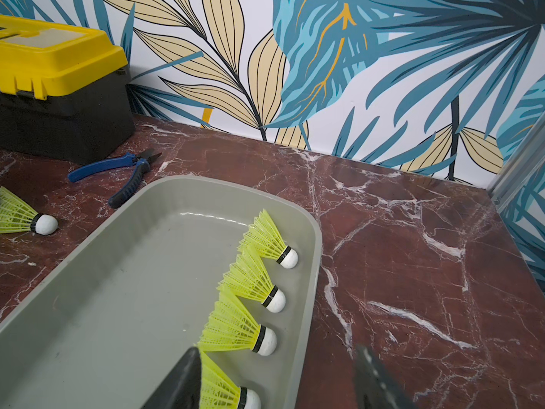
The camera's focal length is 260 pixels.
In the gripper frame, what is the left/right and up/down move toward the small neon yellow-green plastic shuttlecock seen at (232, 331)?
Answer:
0.046 metres left, 0.130 metres down.
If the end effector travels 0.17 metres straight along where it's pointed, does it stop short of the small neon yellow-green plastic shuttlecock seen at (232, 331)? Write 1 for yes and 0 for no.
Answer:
0
